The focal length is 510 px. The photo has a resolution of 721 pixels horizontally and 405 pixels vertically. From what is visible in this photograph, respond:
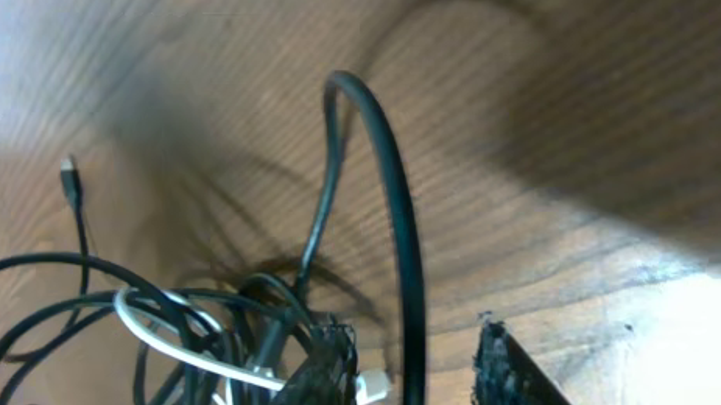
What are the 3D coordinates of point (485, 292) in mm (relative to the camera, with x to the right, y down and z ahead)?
(38, 27, 151)

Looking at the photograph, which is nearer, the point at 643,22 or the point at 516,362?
the point at 516,362

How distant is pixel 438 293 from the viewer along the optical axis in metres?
0.163

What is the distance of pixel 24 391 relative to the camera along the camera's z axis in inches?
21.89

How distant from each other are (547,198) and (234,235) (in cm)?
15.0

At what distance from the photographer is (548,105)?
0.413ft

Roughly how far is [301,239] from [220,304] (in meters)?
0.066

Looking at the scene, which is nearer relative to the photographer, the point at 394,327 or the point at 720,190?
the point at 720,190

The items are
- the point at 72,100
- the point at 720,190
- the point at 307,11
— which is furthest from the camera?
the point at 72,100

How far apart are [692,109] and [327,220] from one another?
0.408 feet

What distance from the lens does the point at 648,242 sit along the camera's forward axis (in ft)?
0.381

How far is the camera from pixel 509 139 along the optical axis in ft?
0.443

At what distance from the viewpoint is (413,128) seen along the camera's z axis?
156 millimetres

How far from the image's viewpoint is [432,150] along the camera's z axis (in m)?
0.153

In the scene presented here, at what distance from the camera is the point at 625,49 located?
0.364ft

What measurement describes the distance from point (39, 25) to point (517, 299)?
1.141ft

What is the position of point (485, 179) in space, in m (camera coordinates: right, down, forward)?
(0.036, -0.006, 0.143)

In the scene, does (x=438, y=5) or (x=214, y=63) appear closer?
(x=438, y=5)

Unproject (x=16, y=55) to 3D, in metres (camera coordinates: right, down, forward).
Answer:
(-0.244, -0.105, 0.378)

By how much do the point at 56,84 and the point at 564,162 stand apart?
332 millimetres

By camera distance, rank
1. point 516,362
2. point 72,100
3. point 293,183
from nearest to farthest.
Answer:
point 516,362
point 293,183
point 72,100

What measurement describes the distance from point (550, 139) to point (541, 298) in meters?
0.045

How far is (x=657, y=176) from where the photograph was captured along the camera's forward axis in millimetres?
112
